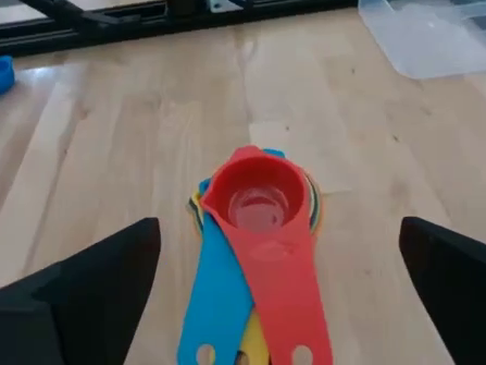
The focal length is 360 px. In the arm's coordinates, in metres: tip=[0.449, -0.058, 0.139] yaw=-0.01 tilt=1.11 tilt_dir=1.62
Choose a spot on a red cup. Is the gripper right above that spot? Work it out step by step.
Red cup: at (257, 199)
Spot straight below the gripper: (286, 322)
Error right in the image ~ -0.014 m
Error up in the image ~ 0.081 m
Image right, in the arm's axes = (cos(yaw), sin(yaw)) = (cos(-0.01), sin(-0.01)) = (1.000, -0.010)
Image up, in the arm's axes = (-sin(yaw), cos(yaw)) = (0.010, 1.000)
Move = error right * image right + error up * image up = -0.014 * (1.000, -0.010) + 0.081 * (0.010, 1.000) = (-0.013, 0.081) m
New position = tip + move = (0.449, -0.058) + (-0.013, 0.081) = (0.436, 0.023) m
Length of the move = sqrt((-0.013)**2 + 0.081**2) = 0.082 m
Lined up (within 0.02 m)? 0.082 >= 0.02, so no
